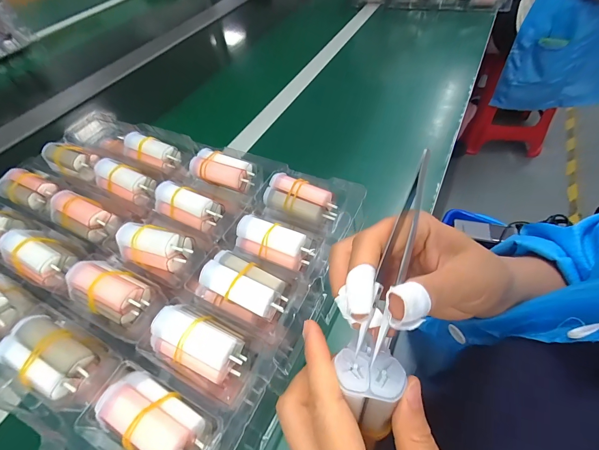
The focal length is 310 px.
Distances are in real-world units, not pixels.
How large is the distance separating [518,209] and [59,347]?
1.899m

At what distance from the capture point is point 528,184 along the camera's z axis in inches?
60.27

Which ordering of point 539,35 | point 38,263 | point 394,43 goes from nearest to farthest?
1. point 38,263
2. point 394,43
3. point 539,35

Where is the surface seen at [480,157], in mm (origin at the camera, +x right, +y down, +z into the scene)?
(869, -324, 1483)

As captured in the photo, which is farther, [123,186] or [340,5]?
[340,5]

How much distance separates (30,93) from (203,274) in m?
1.019

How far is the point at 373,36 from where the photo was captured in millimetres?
812

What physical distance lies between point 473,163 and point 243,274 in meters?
1.590

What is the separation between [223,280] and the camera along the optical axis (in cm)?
24.0

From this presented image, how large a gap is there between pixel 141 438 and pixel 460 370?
0.211 meters

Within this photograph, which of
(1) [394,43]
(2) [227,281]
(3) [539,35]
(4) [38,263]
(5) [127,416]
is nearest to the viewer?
(5) [127,416]

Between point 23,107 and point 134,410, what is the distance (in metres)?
1.058

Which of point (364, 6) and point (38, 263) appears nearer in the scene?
point (38, 263)

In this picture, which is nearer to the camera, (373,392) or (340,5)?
(373,392)

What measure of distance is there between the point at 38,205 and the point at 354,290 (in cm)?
35.4

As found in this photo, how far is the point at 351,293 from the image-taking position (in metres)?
0.159

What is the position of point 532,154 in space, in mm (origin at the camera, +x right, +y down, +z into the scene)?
(1091, -331, 1446)

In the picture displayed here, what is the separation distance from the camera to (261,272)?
0.245m

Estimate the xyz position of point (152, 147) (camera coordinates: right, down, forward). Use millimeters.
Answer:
(-167, -88, 352)

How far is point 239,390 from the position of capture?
256 mm

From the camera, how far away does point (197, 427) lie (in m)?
0.189

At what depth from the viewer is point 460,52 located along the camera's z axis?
2.635 feet

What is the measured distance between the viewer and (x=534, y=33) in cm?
113.7
